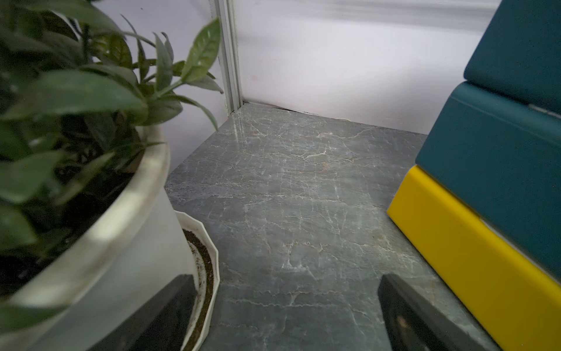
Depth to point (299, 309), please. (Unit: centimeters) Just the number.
17.4

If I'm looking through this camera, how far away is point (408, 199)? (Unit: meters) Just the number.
0.206

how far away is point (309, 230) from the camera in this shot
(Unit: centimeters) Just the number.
23.1

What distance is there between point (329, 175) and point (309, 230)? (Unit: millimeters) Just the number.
98

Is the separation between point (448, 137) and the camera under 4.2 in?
nope

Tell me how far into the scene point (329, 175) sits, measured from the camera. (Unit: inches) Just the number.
11.7

